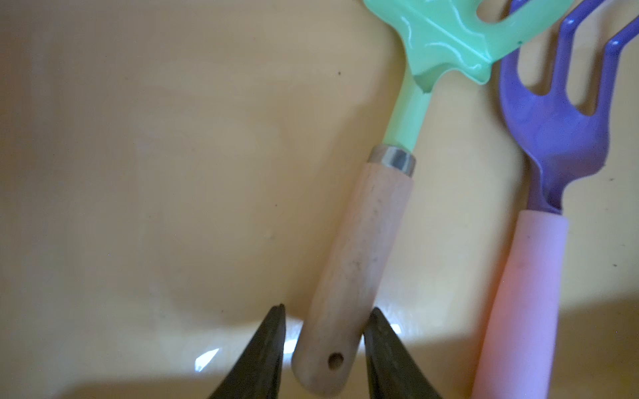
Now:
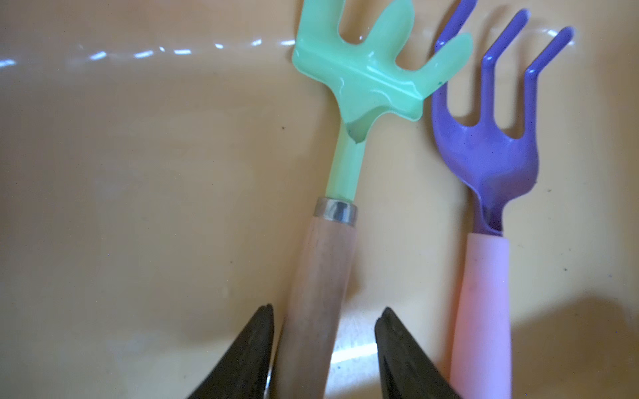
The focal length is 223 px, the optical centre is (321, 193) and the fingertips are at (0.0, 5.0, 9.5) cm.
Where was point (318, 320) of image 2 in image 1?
[366, 267]
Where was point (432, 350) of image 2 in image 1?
[465, 326]
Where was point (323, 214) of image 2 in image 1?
[382, 161]
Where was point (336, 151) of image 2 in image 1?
[398, 101]
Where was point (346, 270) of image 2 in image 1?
[398, 221]
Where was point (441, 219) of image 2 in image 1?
[493, 194]
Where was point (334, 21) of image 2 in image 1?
out of view
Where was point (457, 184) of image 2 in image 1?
[515, 159]
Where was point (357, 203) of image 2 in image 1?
[415, 155]
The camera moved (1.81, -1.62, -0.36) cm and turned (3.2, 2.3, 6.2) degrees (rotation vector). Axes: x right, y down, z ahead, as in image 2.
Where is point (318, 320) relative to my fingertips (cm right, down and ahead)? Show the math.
Match in image 1: (366, 267)
Lens distortion: small
Without the rotation = (366, 267) rotated by (-3.2, -2.3, -6.2) degrees = (366, 275)
Parallax in x = 366 − 318 = 48 px
Pixels from centre = 366 − 321 = 45 px
Depth = (focal length × move right − pixels from centre × move ahead) / parallax = (223 × 1.81 − 45 × (-0.36)) / 48 = (403.63 − (-16.2)) / 48 = 419.83 / 48 = 8.7 cm
Right of the camera ≈ -0.1 cm
Down from the camera ≈ 4.7 cm
From the fingertips = (right, down, depth) − fingertips = (-0.1, 4.7, 8.7) − (0.0, 5.0, 9.5) = (-0.1, -0.3, -0.8) cm
If I closed now, would that point be between the fingertips? yes
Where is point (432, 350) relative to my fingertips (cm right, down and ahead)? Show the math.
Match in image 1: (465, 326)
Lens distortion: small
Without the rotation = (465, 326) rotated by (-3.2, -2.3, -6.2) degrees = (471, 323)
Parallax in x = 471 − 432 = 39 px
Pixels from centre = 471 − 321 = 150 px
Depth = (focal length × move right − pixels from centre × move ahead) / parallax = (223 × 1.81 − 150 × (-0.36)) / 39 = (403.63 − (-54)) / 39 = 457.63 / 39 = 11.7 cm
Right of the camera ≈ 5.9 cm
Down from the camera ≈ 7.8 cm
From the fingertips = (right, down, depth) − fingertips = (5.9, 7.8, 11.7) − (0.0, 5.0, 9.5) = (5.9, 2.8, 2.2) cm
If I closed now, would that point be between the fingertips? no
